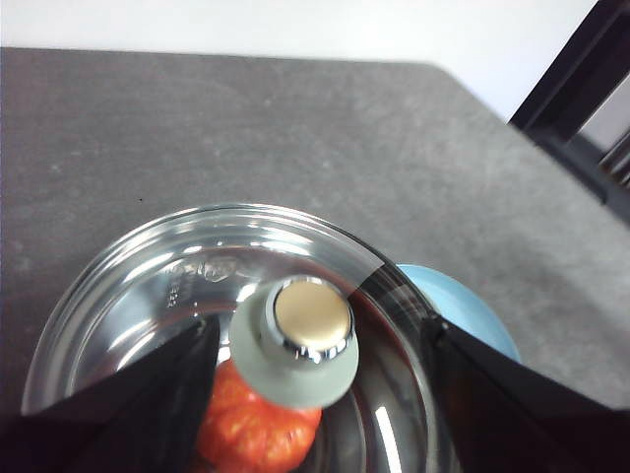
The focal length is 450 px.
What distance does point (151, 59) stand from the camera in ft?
2.148

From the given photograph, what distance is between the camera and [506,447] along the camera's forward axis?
87mm

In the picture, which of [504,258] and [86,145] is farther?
[504,258]

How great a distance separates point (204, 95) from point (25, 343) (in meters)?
0.418

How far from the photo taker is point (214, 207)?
0.316 metres

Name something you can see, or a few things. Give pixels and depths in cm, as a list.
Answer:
- pumpkin (258, 427): 26.3 cm
- knob (300, 339): 20.8 cm

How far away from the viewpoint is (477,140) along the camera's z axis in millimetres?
857

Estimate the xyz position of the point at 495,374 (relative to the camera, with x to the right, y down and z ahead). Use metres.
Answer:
(0.035, 0.028, 0.092)

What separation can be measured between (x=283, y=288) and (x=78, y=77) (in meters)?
0.505

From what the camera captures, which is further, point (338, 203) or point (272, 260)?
point (338, 203)

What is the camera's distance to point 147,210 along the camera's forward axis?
468 mm

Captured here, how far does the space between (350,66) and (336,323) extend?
77.2cm

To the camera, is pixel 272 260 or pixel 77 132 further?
pixel 77 132

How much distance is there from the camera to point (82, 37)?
0.598m

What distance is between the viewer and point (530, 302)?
23.24 inches

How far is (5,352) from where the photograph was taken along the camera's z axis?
1.092 ft

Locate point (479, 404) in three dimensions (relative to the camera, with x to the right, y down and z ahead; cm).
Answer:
(3.4, 3.6, 9.7)

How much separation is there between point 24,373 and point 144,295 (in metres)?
0.131
